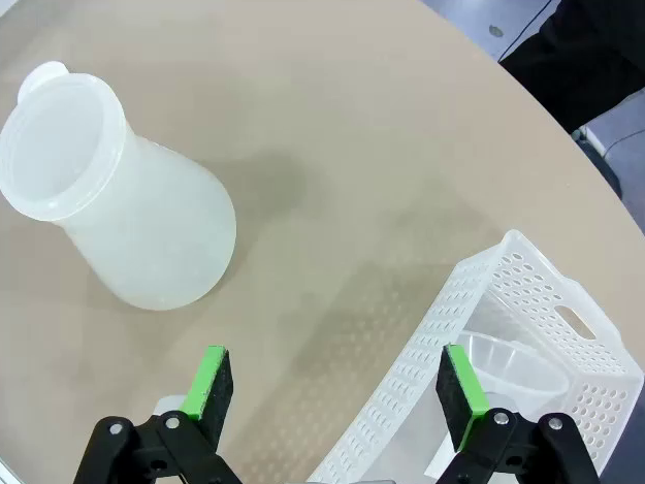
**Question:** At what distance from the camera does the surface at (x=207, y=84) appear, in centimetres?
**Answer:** 27.2

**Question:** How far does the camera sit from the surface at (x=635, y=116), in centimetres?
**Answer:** 146.7

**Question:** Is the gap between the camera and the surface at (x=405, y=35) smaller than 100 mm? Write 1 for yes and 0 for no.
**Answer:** 0

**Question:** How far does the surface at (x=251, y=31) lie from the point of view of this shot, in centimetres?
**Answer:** 28.5

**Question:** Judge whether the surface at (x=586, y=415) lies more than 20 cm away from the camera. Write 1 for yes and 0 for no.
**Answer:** 1

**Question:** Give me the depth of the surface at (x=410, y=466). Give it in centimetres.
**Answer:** 25.5

